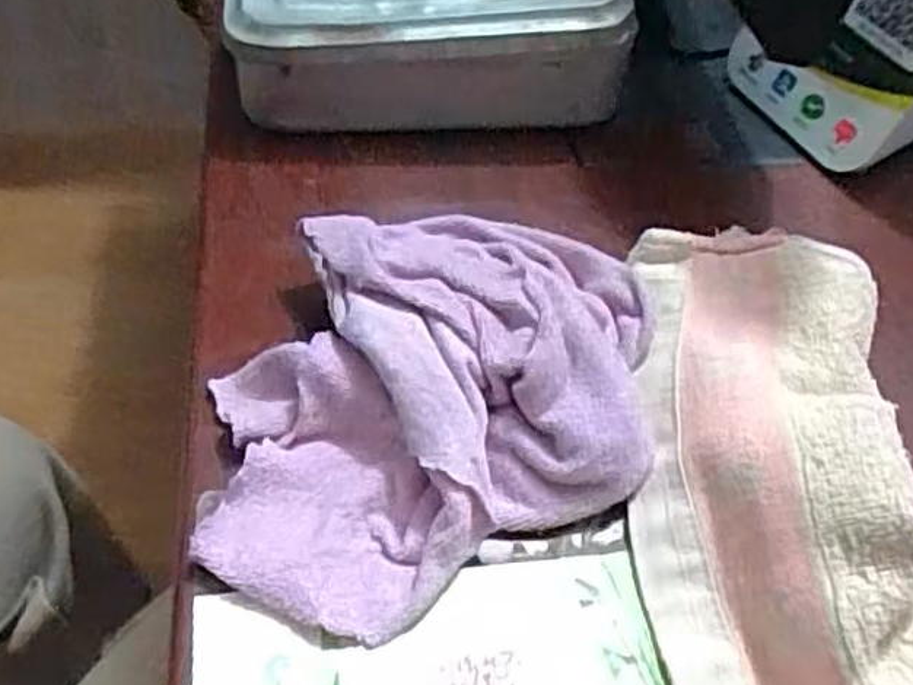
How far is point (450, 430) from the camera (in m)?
0.315
